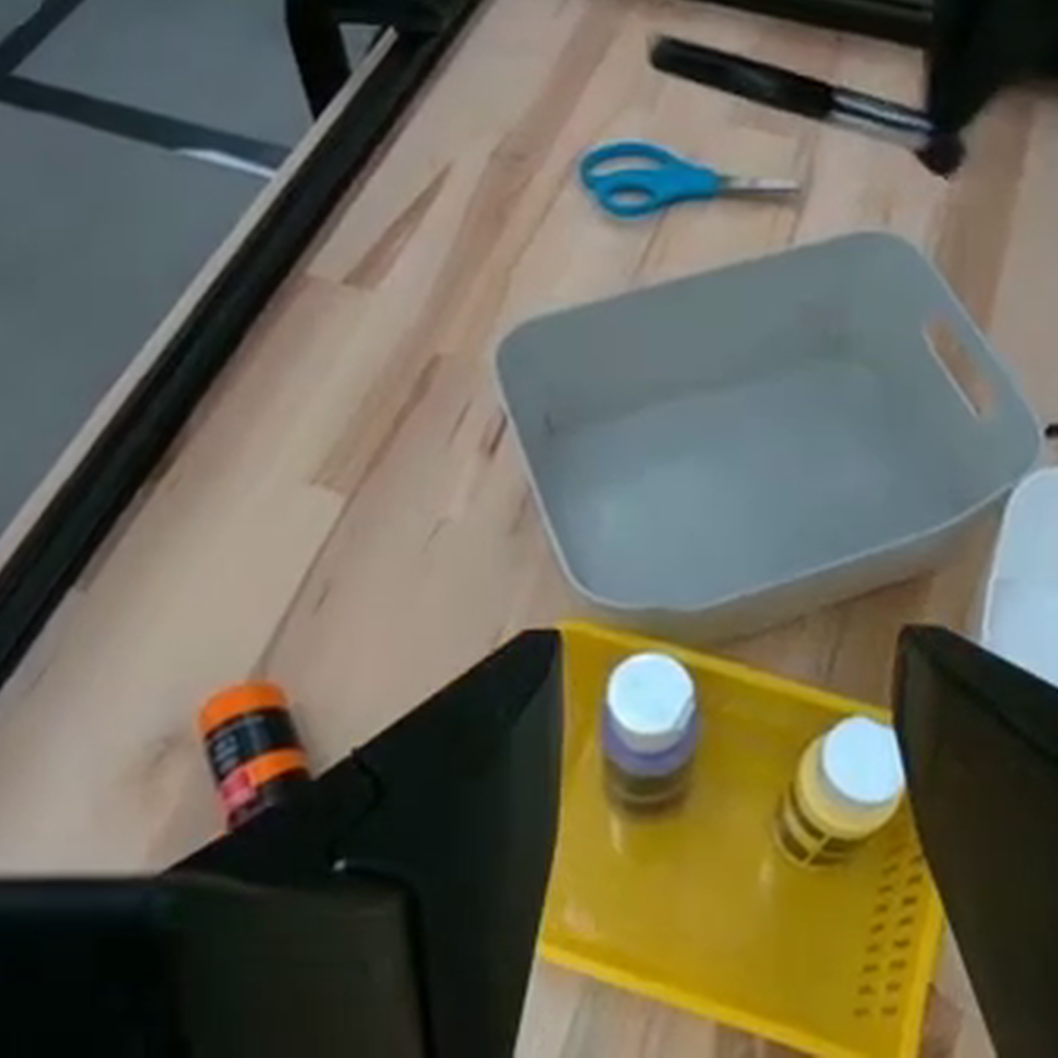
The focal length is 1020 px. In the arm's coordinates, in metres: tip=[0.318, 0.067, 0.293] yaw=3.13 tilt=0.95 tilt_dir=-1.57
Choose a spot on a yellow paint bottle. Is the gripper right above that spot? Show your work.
Yellow paint bottle: at (845, 791)
Spot straight below the gripper: (704, 1017)
Gap right in the image ≈ 0.043 m
Gap up in the image ≈ 0.056 m
Image right, in the arm's axes = (cos(yaw), sin(yaw)) = (cos(3.13), sin(3.13)) = (-1.000, 0.012)
Image up, in the arm's axes = (-sin(yaw), cos(yaw)) = (-0.012, -1.000)
Move = gap right × image right + gap up × image up = 0.043 × (-1.000, 0.012) + 0.056 × (-0.012, -1.000) = (-0.044, -0.055) m
New position = tip + move = (0.318, 0.067) + (-0.044, -0.055) = (0.274, 0.012) m
Distance to move = √((-0.044)² + (-0.055)²) = 0.070 m
Lined up (within 0.02 m)? 0.070 ≥ 0.02, so no
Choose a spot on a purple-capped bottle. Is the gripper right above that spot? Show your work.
Purple-capped bottle: at (650, 728)
Spot straight below the gripper: (704, 1017)
Gap right in the image ≈ -0.016 m
Gap up in the image ≈ 0.074 m
Image right, in the arm's axes = (cos(yaw), sin(yaw)) = (cos(3.13), sin(3.13)) = (-1.000, 0.012)
Image up, in the arm's axes = (-sin(yaw), cos(yaw)) = (-0.012, -1.000)
Move = gap right × image right + gap up × image up = -0.016 × (-1.000, 0.012) + 0.074 × (-0.012, -1.000) = (0.015, -0.074) m
New position = tip + move = (0.318, 0.067) + (0.015, -0.074) = (0.333, -0.007) m
Distance to move = √(0.015² + (-0.074)²) = 0.076 m
Lined up (within 0.02 m)? 0.076 ≥ 0.02, so no
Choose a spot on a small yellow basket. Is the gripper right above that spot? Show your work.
Small yellow basket: at (788, 949)
Spot straight below the gripper: (704, 1017)
Gap right in the image ≈ 0.033 m
Gap up in the image ≈ 0.029 m
Image right, in the arm's axes = (cos(yaw), sin(yaw)) = (cos(3.13), sin(3.13)) = (-1.000, 0.012)
Image up, in the arm's axes = (-sin(yaw), cos(yaw)) = (-0.012, -1.000)
Move = gap right × image right + gap up × image up = 0.033 × (-1.000, 0.012) + 0.029 × (-0.012, -1.000) = (-0.033, -0.029) m
New position = tip + move = (0.318, 0.067) + (-0.033, -0.029) = (0.285, 0.038) m
Distance to move = √((-0.033)² + (-0.029)²) = 0.044 m
Lined up (within 0.02 m)? 0.044 ≥ 0.02, so no
